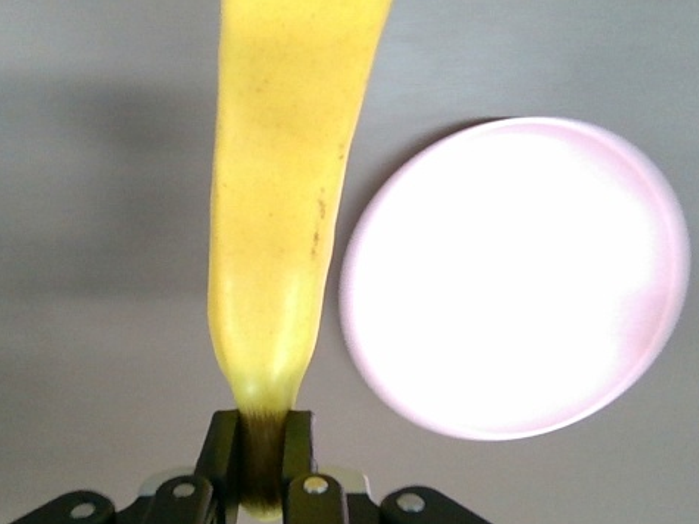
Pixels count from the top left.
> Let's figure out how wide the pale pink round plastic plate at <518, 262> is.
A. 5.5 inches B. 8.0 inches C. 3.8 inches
B.
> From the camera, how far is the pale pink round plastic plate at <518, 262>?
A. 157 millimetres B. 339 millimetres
B.
